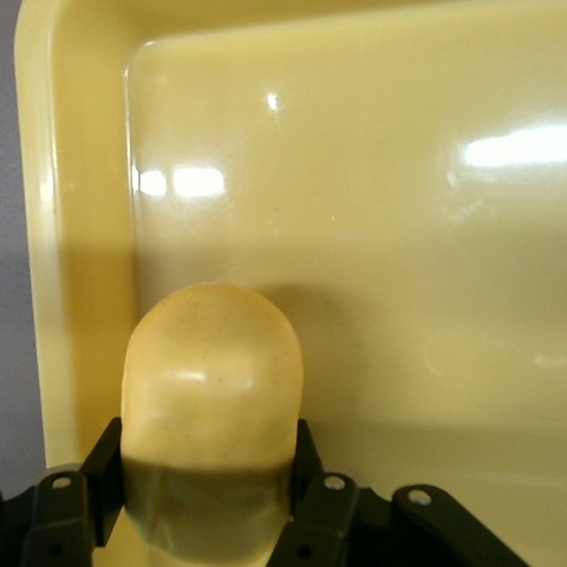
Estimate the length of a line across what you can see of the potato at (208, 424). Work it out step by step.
True span ~ 4.8 cm
Endpoints: (122, 420), (295, 429)
Span in pixels = sqrt((295 - 122)**2 + (429 - 420)**2) = 173 px
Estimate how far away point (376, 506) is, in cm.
11.3
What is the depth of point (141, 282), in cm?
18.8
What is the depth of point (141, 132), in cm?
17.9
